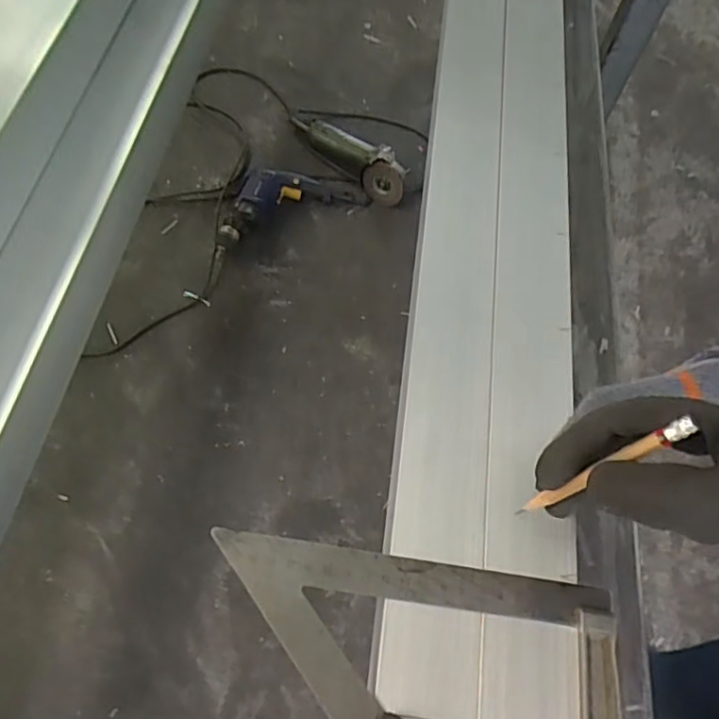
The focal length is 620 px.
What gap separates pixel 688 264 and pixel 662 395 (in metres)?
1.15

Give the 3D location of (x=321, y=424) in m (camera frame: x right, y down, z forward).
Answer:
(-0.067, 0.113, 1.077)

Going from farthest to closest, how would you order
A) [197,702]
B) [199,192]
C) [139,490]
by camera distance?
[199,192]
[139,490]
[197,702]

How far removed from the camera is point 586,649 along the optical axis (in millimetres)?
311

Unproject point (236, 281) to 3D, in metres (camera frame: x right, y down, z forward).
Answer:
(-0.237, -0.150, 1.187)

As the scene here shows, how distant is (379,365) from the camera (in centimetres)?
113.4

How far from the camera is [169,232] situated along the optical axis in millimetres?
1218

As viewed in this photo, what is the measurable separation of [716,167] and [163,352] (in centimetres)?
123.5

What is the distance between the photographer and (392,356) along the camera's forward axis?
114.1 cm

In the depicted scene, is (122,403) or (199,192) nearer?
(122,403)

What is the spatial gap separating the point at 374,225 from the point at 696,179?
718 millimetres

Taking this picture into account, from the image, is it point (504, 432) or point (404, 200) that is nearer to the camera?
point (504, 432)

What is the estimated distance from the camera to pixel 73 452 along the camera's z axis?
1.03 m

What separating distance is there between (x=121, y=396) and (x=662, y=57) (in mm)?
1474

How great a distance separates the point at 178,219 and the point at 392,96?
57.2 cm

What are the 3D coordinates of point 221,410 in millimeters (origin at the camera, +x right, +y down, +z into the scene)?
(-241, 90, 1074)

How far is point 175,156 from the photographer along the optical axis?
4.190 ft

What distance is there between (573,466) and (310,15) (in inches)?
58.18

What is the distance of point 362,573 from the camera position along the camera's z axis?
1.041 ft

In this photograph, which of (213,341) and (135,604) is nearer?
(135,604)

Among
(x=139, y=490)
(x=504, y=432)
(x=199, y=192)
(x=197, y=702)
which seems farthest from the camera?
(x=199, y=192)

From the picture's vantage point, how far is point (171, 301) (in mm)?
1159

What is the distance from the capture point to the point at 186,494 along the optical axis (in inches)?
39.51
